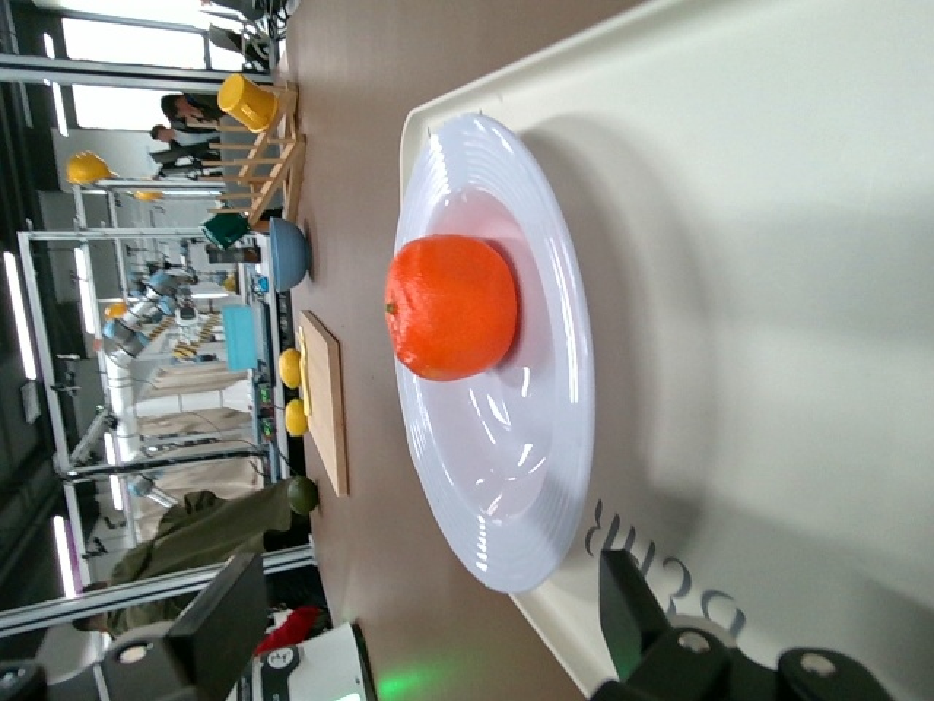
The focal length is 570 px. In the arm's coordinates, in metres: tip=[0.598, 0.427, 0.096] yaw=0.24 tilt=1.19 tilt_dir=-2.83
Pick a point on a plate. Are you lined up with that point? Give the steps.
Plate: pixel (510, 482)
Where the gripper would land if it went straight down: (676, 503)
Offset right in the picture ≈ -0.110 m
Offset up in the picture ≈ -0.034 m (measured in the arm's xy plane; from this camera angle, the point appears above the landing spot)
Picture right, in the arm's axes = (cos(yaw), sin(yaw)) = (cos(0.24), sin(0.24)) = (0.971, 0.238)
Picture up, in the arm's axes = (-sin(yaw), cos(yaw)) = (-0.238, 0.971)
Move = offset right × picture right + offset up × picture up = -0.110 × (0.971, 0.238) + (-0.034) × (-0.238, 0.971) = (-0.099, -0.059) m
Goal = tip + move = (0.598, 0.427) + (-0.099, -0.059) = (0.499, 0.368) m
Length of the move = √((-0.099)² + (-0.059)²) = 0.115 m
Lined up (within 0.02 m)? 0.115 ≥ 0.02, so no
